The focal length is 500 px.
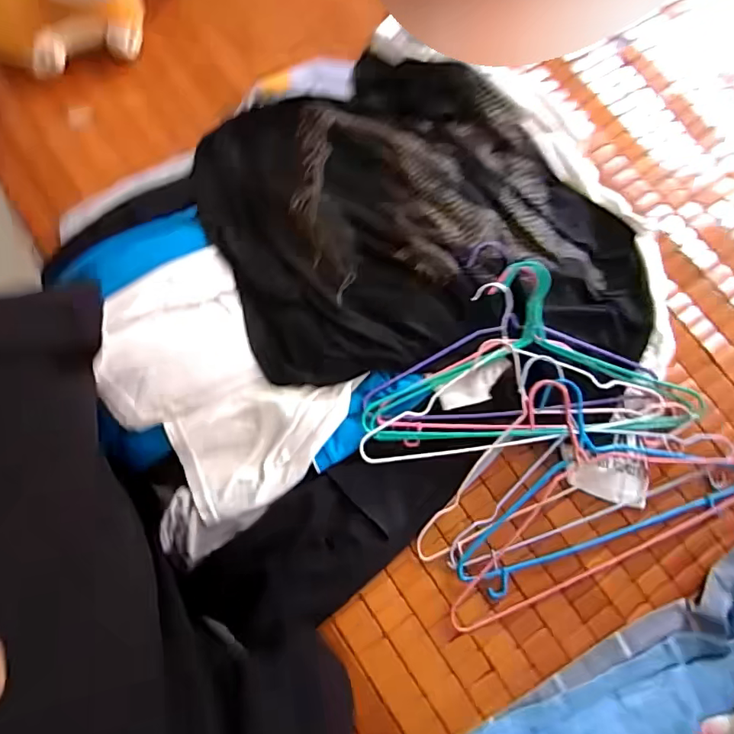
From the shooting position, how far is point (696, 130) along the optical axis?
78.8 cm

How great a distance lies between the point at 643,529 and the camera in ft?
2.008

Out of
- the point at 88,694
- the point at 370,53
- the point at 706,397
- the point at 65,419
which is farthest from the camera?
the point at 370,53

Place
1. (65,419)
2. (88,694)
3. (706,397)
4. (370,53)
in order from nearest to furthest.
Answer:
(88,694) < (65,419) < (706,397) < (370,53)

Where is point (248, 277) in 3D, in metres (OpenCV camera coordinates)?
(-0.158, -0.119, 0.669)

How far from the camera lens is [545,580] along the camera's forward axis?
1.962 feet

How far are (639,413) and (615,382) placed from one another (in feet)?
0.162

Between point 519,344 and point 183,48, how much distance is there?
29.62 inches

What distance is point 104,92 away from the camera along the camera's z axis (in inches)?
29.86

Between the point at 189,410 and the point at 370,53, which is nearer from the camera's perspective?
the point at 189,410

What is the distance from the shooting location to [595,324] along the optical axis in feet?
2.162

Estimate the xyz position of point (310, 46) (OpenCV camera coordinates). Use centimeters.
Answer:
(-9.4, -53.7, 84.4)

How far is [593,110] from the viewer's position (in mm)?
792

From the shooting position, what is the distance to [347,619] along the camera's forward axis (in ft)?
1.886

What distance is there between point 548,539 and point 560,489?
62 millimetres

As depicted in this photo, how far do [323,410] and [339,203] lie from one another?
0.932ft

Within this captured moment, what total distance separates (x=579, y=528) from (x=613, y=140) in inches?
23.08

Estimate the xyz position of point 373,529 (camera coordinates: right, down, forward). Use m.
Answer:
(0.008, 0.190, 0.589)

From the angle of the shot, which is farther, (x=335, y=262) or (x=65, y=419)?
(x=335, y=262)

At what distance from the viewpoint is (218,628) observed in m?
0.591

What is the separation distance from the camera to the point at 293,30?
84.0 centimetres

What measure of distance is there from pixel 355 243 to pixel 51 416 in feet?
1.344
